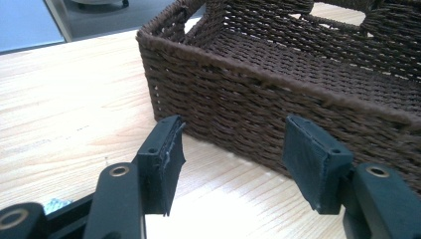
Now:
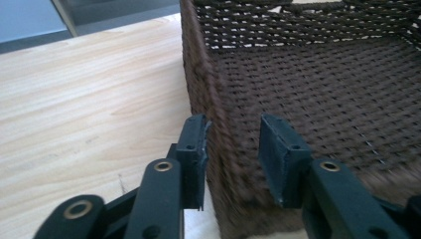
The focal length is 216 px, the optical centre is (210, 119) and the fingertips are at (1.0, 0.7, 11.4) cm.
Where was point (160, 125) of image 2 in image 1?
[146, 117]
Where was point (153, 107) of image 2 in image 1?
[140, 101]
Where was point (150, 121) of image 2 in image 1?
[137, 113]
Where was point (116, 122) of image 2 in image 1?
[105, 114]
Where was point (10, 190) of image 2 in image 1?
[4, 169]
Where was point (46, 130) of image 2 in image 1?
[41, 120]
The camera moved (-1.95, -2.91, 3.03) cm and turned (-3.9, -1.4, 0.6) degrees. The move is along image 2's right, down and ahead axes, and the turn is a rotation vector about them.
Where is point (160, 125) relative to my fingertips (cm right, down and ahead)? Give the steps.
Match in image 1: (146, 117)
Lens distortion: small
Without the rotation = (146, 117) rotated by (3.9, 1.4, -0.6) degrees = (151, 103)
Shift in y = 103 - 125 = -22 px
Pixels from centre = 103 - 119 = -16 px
Depth = (focal length × move down - pixels from centre × move ahead) / shift = (216 × (-2.91) - (-16) × 3.03) / (-22) = (-628.56 - (-48.48)) / (-22) = -580.08 / (-22) = 26.4 cm
Right of the camera = (x - centre x) × depth / focal length = (160 - 210) × 26.4 / 216 = -6.1 cm
Down from the camera = (y - centre y) × depth / focal length = (125 - 119) × 26.4 / 216 = 0.7 cm
Offset = (right, down, depth) - fingertips = (-6.1, 0.7, 26.4) - (1.0, 0.7, 11.4) = (-7.1, 0.0, 15.0) cm
Between the fingers? no
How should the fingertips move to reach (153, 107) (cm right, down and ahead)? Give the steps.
Match in image 1: (140, 101)
Lens distortion: small
Without the rotation = (140, 101) rotated by (3.9, 1.4, -0.6) degrees = (145, 87)
Shift in y = 87 - 107 = -20 px
Pixels from centre = 87 - 119 = -32 px
Depth = (focal length × move down - pixels from centre × move ahead) / shift = (216 × (-2.91) - (-32) × 3.03) / (-20) = (-628.56 - (-96.96)) / (-20) = -531.6 / (-20) = 26.6 cm
Right of the camera = (x - centre x) × depth / focal length = (153 - 210) × 26.6 / 216 = -7.0 cm
Down from the camera = (y - centre y) × depth / focal length = (107 - 119) × 26.6 / 216 = -1.5 cm
Offset = (right, down, depth) - fingertips = (-7.0, -1.5, 26.6) - (1.0, 0.7, 11.4) = (-8.0, -2.2, 15.2) cm
Between the fingers? no
